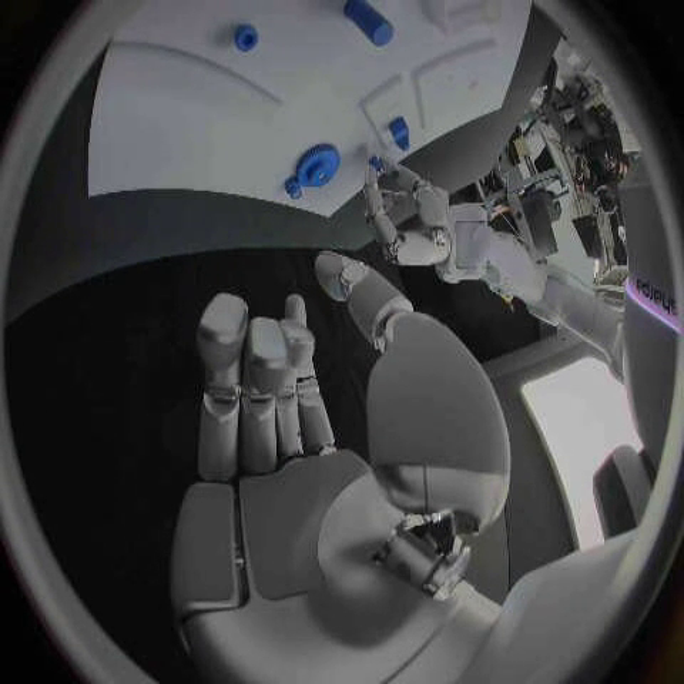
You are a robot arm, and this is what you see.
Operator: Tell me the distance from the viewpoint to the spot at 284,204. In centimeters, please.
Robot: 27.9 cm
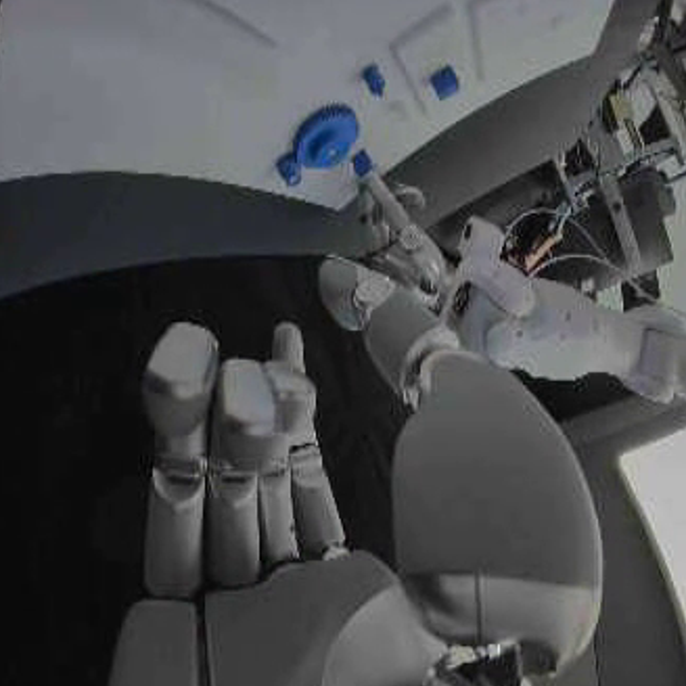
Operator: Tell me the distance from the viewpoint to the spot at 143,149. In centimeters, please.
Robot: 15.3 cm
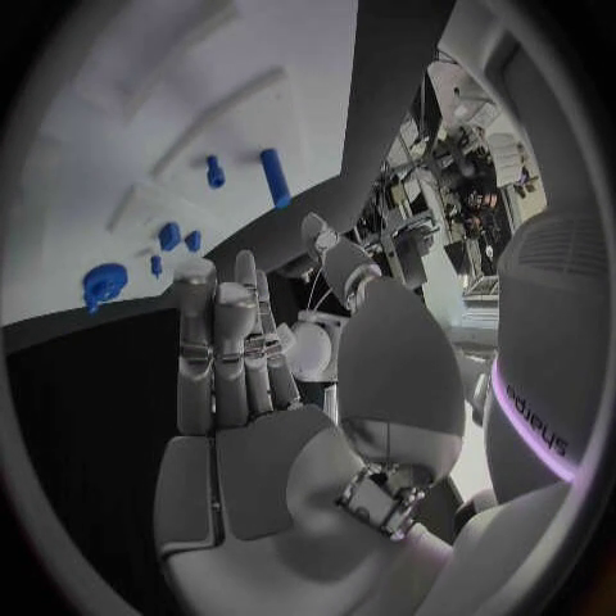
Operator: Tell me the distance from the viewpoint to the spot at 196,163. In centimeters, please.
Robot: 10.2 cm
